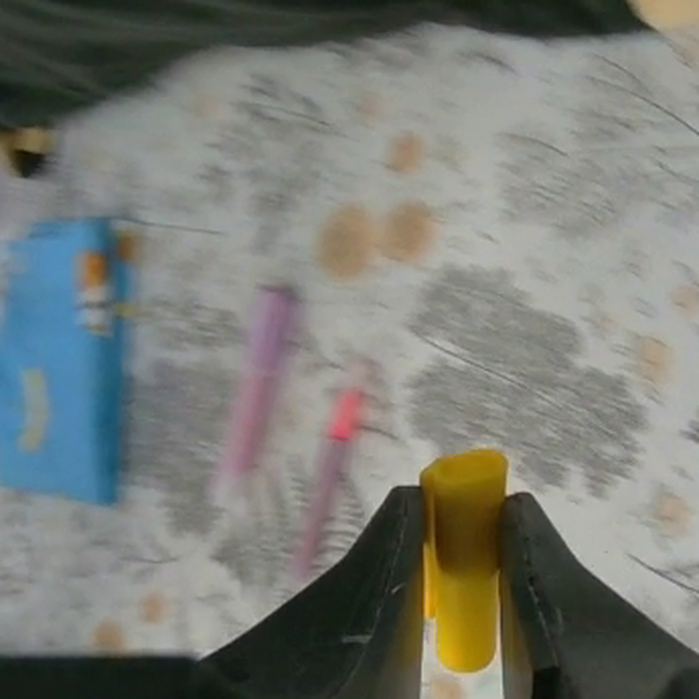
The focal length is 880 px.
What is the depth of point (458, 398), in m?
0.394
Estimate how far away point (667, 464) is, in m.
0.334
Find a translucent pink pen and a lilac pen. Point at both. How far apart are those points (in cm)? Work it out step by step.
Translucent pink pen: pixel (351, 404), depth: about 42.8 cm
Lilac pen: pixel (274, 313), depth: about 45.2 cm
Difference in the image plane: about 6.3 cm
Depth difference = 45.2 - 42.8 = 2.4 cm
Straight-line distance = sqrt(difference in the image plane^2 + depth difference^2) = sqrt(6.3^2 + 2.4^2) = 6.7 cm
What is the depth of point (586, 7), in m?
0.344
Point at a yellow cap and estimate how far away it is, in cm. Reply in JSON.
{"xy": [464, 481], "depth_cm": 13.9}
